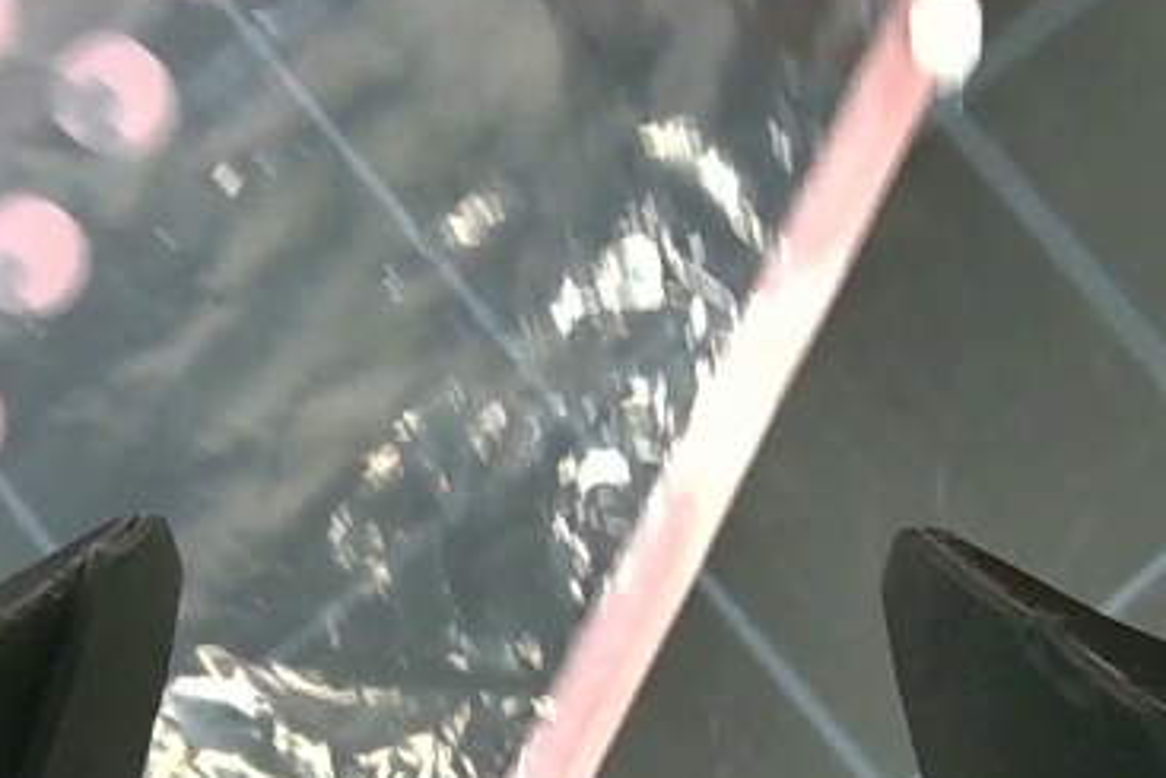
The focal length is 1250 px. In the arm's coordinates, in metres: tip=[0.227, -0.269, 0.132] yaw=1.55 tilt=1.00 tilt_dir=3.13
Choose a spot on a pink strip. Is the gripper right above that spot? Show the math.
Pink strip: at (624, 636)
Spot straight below the gripper: (541, 548)
Offset right in the picture ≈ 0.017 m
Offset up in the picture ≈ -0.019 m
Picture right, in the arm's axes = (cos(yaw), sin(yaw)) = (cos(1.55), sin(1.55)) = (0.021, 1.000)
Picture up, in the arm's axes = (-sin(yaw), cos(yaw)) = (-1.000, 0.021)
Move = offset right × picture right + offset up × picture up = 0.017 × (0.021, 1.000) + (-0.019) × (-1.000, 0.021) = (0.019, 0.017) m
Target = tip + move = (0.227, -0.269) + (0.019, 0.017) = (0.246, -0.252) m
Distance to move = √(0.019² + 0.017²) = 0.025 m
Lined up (within 0.02 m)? 0.025 ≥ 0.02, so no
